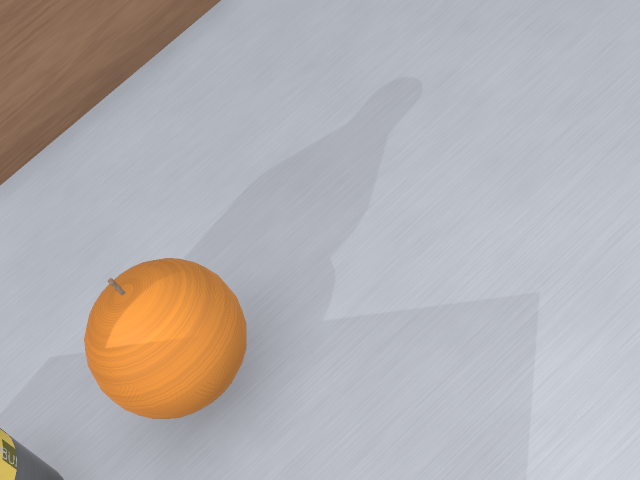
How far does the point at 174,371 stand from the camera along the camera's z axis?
416 mm

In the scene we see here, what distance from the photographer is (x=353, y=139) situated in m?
0.55

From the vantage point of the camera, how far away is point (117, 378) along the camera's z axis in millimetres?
421

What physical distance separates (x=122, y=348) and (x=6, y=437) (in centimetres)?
8.3

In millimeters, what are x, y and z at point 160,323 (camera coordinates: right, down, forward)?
(-72, 38, 416)

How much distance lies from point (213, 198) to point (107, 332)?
0.17 meters

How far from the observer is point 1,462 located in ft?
1.40

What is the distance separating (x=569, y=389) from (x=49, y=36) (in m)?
0.51

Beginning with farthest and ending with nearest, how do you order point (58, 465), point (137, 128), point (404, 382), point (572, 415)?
point (137, 128)
point (58, 465)
point (404, 382)
point (572, 415)

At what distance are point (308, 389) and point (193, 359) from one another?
0.06m

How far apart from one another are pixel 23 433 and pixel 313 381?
0.605ft

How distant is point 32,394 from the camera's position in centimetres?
53.6

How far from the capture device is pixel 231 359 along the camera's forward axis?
435mm

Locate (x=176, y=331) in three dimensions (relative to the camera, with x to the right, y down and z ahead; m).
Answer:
(-0.064, 0.041, 0.416)

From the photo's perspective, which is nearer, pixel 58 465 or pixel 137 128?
pixel 58 465

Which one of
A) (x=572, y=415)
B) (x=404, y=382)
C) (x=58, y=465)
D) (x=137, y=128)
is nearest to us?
(x=572, y=415)

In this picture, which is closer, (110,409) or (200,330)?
(200,330)

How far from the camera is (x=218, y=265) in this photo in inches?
20.96

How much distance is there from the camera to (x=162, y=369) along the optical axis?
41.5 cm

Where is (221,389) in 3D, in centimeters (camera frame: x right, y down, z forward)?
(-4.7, 7.1, 43.9)

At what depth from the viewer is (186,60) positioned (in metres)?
0.72

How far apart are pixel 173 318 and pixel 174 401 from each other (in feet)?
0.13

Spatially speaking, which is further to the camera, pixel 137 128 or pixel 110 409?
pixel 137 128
